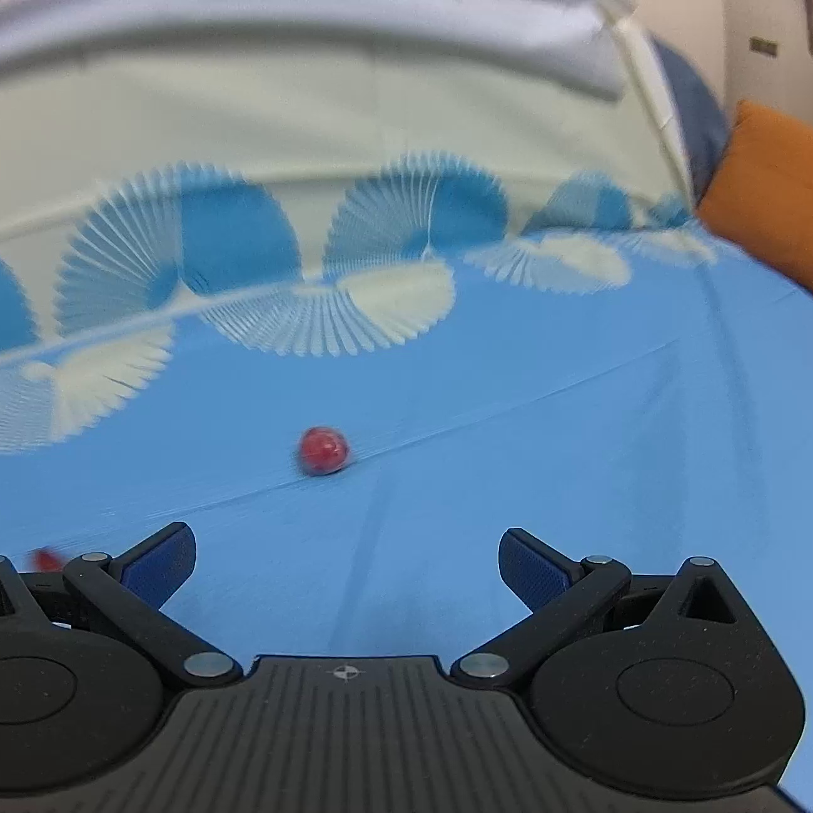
| the red fruit at x=321, y=444 measured width (m) | 0.032 |
| est. distance the red fruit at x=321, y=444 to the blue sheet at x=655, y=410 (m) | 0.273 |
